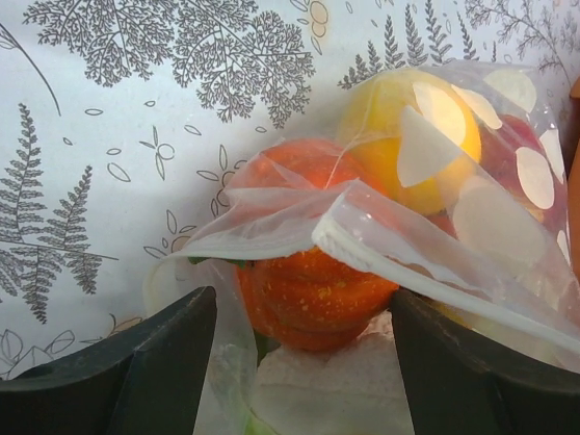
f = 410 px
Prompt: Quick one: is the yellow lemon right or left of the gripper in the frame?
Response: Right

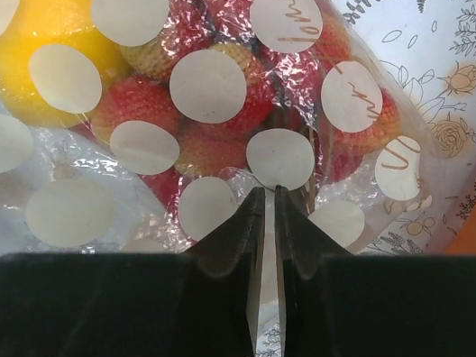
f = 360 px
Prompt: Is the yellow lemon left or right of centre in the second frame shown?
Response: Left

